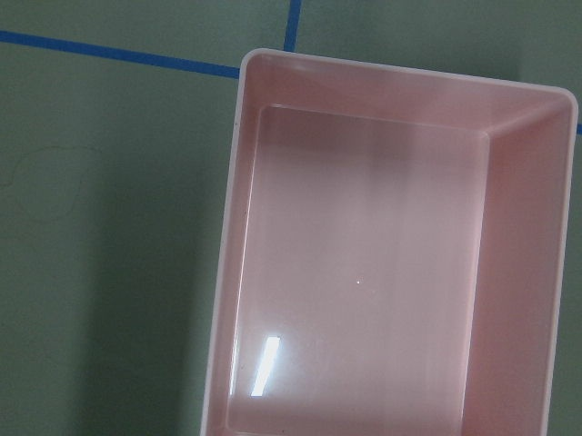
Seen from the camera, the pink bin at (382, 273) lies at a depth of 39.1 centimeters.
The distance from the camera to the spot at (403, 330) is 39.2 centimeters.
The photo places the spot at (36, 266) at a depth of 37.9 centimeters.
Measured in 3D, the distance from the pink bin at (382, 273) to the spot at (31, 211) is 32.5 centimeters.
